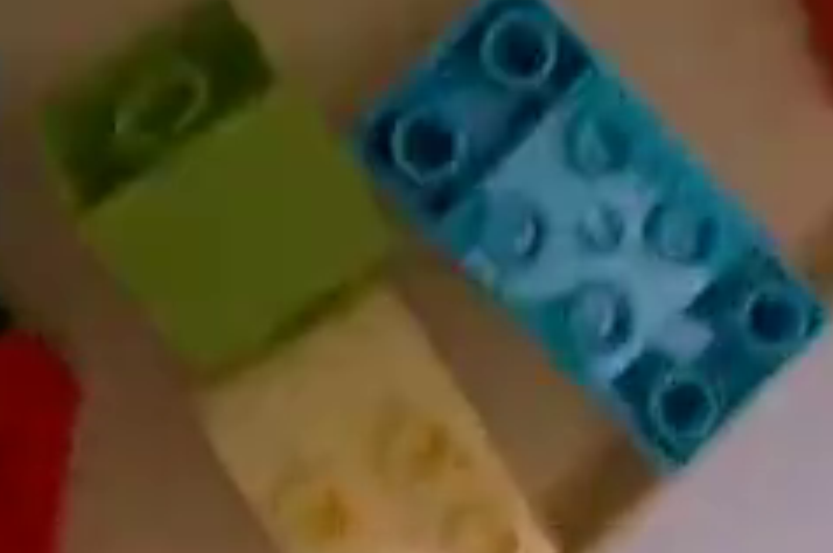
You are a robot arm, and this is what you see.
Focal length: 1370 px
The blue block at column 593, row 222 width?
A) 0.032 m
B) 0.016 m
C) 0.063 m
A
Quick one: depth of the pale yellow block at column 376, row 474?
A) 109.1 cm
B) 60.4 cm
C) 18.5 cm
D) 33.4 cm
C
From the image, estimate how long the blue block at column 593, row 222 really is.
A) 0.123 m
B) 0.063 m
B
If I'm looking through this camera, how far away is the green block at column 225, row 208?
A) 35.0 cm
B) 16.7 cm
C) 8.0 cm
B
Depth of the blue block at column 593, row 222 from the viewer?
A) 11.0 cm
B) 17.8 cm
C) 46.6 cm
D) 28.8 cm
B
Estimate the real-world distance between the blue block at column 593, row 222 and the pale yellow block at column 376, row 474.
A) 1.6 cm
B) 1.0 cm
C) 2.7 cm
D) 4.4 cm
D
